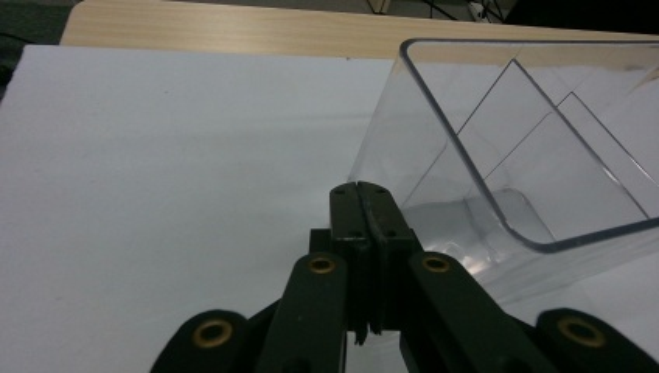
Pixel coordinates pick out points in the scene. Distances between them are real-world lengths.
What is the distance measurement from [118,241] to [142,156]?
0.154ft

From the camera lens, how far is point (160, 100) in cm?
19.2

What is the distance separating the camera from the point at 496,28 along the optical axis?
37.0 centimetres

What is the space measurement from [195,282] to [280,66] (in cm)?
15.4

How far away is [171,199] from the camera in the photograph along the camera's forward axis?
15.9cm

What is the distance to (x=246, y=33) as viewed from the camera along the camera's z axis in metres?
0.28

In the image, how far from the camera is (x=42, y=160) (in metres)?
0.16

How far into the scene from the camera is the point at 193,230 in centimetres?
15.3

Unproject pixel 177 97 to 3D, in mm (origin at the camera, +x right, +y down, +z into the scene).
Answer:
(-88, -52, 196)

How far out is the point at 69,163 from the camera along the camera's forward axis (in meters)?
0.16

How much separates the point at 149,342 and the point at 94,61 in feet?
0.55

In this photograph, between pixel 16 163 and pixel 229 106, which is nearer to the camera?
pixel 16 163

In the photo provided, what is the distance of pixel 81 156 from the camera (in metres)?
0.16

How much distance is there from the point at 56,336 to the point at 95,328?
0.039 ft

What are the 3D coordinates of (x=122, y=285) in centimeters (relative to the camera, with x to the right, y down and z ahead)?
(-8.3, 4.0, 13.4)

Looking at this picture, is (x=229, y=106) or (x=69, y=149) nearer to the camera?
(x=69, y=149)

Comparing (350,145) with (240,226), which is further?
(350,145)

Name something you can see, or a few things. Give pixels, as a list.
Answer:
- organizer (498, 156)
